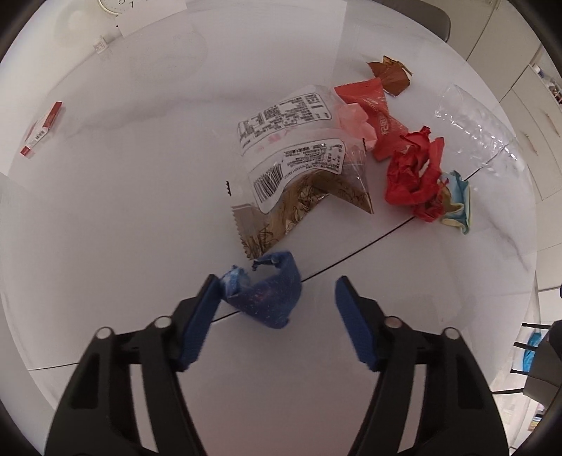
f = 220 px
The 3D distance between the spot at pixel (146,112) and the spot at pixel (135,263) comes to 16.3 cm.
The z-distance from the camera to the spot at pixel (135,263) is 13.8 cm.
The estimated distance from the spot at pixel (343,262) to the spot at pixel (344,305) is 4.6 cm.
The real-world distance between the spot at pixel (338,265) and the spot at pixel (339,201) is approximately 4.6 cm.
From the viewpoint of this photo, the spot at pixel (339,201) is 14.9 cm away.
The spot at pixel (146,112) lies at roughly 18.0 cm from the camera.
